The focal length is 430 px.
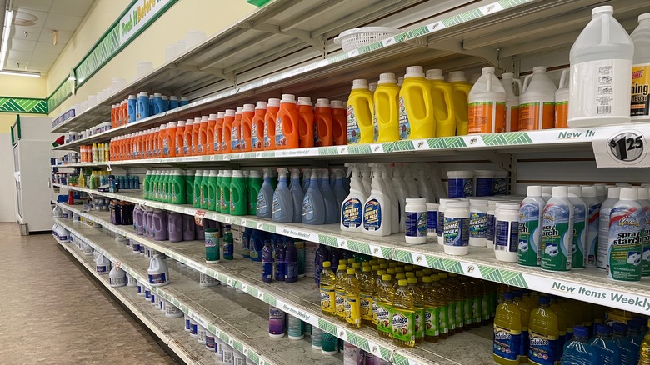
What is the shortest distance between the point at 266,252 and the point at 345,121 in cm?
91

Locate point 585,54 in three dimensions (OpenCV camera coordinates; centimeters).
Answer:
(63, -31, 104)

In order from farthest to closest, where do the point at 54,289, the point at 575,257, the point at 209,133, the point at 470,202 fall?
1. the point at 54,289
2. the point at 209,133
3. the point at 470,202
4. the point at 575,257

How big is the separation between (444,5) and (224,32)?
4.11 feet

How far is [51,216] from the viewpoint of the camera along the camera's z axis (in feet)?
33.4

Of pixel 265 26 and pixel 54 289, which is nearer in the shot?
pixel 265 26

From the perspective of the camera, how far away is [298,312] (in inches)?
81.8

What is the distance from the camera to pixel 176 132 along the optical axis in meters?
3.45

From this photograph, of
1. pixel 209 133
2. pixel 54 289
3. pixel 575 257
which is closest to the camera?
pixel 575 257

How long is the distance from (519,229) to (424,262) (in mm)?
328

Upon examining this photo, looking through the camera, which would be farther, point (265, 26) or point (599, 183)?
point (265, 26)

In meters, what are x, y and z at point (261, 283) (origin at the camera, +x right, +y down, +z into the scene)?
(-0.37, 0.59, 2.53)

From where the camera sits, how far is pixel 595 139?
99 centimetres

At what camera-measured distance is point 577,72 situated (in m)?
1.05

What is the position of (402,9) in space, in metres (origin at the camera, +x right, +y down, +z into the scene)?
(0.42, -0.93, 2.34)

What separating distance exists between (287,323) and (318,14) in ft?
5.98

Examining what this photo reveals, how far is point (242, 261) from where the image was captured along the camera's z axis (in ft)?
10.3

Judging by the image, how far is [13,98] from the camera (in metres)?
14.7

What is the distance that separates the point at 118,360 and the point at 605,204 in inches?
139

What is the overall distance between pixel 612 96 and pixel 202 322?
2.65 m

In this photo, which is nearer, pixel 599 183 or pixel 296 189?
pixel 599 183

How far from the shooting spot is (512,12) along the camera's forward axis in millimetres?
1274

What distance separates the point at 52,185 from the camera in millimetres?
9461
